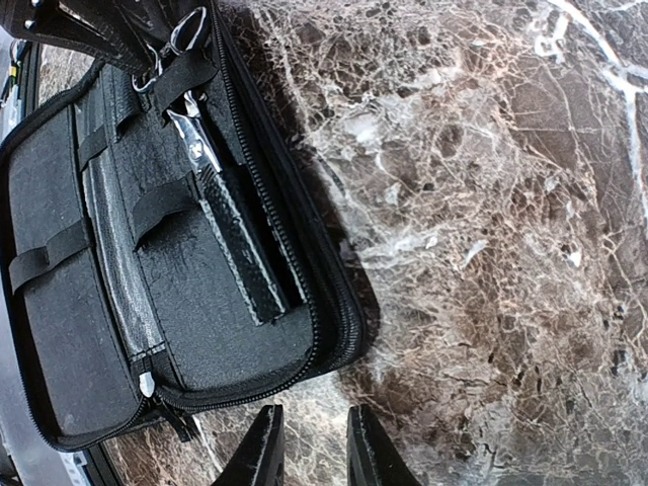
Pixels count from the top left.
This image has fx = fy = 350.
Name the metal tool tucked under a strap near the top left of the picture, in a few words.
A pair of silver scissors.
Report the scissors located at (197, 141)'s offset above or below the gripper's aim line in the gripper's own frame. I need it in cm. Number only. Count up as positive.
6.9
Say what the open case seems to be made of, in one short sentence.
It seems to be made of black leather or imitation leather.
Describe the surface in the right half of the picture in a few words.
A brown, marble-patterned surface with white veins.
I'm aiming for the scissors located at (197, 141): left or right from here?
left
